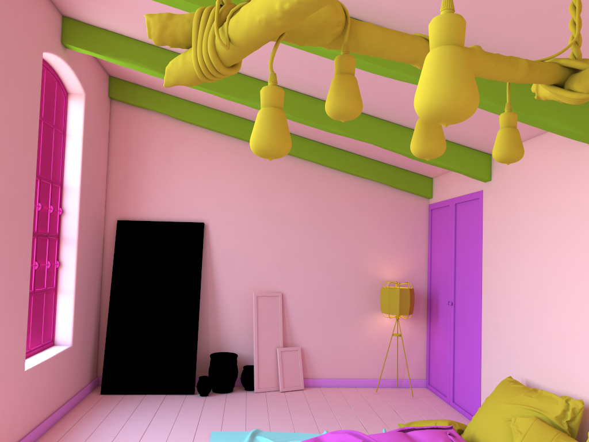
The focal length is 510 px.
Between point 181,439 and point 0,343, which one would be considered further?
point 181,439

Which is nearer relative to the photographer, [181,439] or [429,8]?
[429,8]

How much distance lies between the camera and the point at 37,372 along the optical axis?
15.7ft

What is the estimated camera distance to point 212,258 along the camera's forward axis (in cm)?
697

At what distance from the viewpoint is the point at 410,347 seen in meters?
7.16

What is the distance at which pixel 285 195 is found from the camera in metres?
7.11

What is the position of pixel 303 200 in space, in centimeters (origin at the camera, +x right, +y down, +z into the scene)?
(13, -37, 713)

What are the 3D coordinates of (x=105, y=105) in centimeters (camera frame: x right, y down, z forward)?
(-249, -159, 671)

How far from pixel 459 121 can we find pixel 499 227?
478cm

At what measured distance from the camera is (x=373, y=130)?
534cm

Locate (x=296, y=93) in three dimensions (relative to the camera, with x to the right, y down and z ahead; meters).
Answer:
(0.02, -1.38, 5.29)

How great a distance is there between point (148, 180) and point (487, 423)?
505cm

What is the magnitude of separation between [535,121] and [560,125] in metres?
0.17

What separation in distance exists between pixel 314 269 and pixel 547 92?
17.4 ft

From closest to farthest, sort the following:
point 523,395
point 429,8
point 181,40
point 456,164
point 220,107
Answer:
point 181,40 < point 429,8 < point 523,395 < point 456,164 < point 220,107

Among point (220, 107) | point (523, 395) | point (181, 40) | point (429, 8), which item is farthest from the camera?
point (220, 107)

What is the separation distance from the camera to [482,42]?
10.9 feet

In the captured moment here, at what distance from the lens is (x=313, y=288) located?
708 centimetres

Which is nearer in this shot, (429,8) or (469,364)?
(429,8)

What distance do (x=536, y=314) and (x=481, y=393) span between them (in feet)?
4.72

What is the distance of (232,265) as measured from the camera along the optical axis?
6.99 metres

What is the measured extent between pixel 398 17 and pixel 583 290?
8.07 ft

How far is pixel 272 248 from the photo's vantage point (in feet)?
23.1
